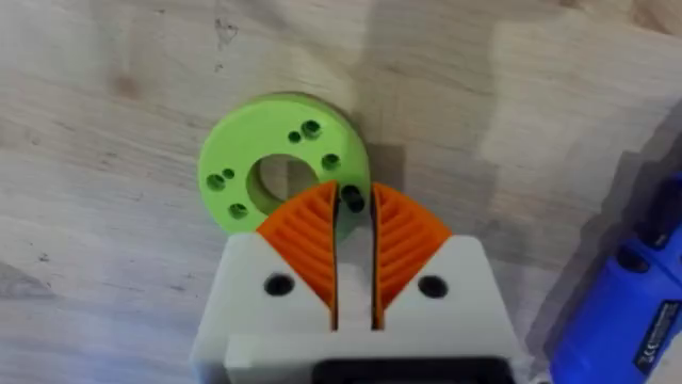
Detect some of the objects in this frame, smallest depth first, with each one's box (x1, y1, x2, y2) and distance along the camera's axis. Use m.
1. green plastic ring: [198, 94, 371, 233], 0.190 m
2. blue power tool: [550, 173, 682, 384], 0.203 m

